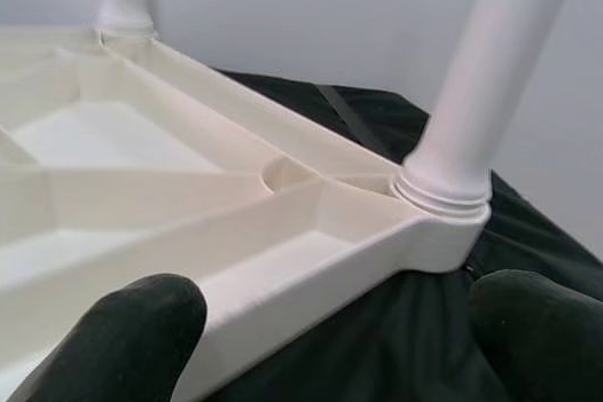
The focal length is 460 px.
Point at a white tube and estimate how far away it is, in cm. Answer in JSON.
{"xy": [125, 7], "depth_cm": 36.7}
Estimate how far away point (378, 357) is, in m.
0.174
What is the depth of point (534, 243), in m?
0.273
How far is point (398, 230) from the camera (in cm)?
20.0
